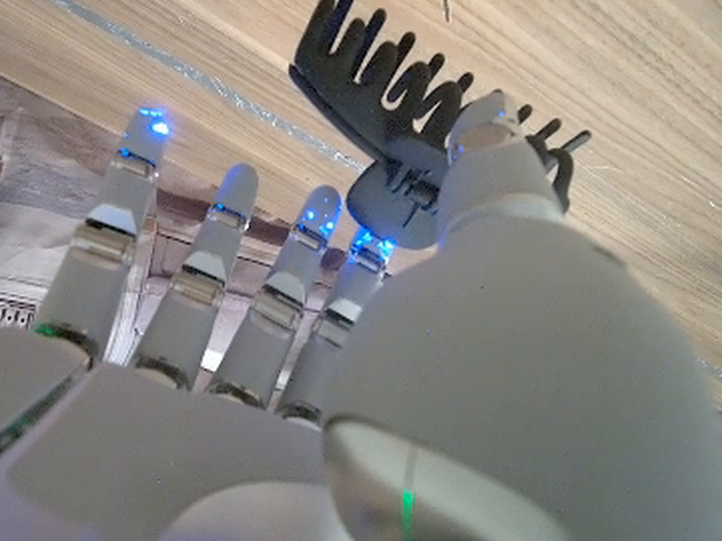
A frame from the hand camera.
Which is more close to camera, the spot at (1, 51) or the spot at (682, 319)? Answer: the spot at (1, 51)
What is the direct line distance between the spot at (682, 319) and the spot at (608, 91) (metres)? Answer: Around 0.365 m.
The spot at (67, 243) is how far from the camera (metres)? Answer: 0.467 m, roughly.
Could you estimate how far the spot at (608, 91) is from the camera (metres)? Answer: I'd say 0.270 m.
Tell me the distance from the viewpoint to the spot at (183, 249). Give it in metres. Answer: Estimated at 0.543 m.
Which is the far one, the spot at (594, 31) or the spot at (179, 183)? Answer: Farther: the spot at (179, 183)
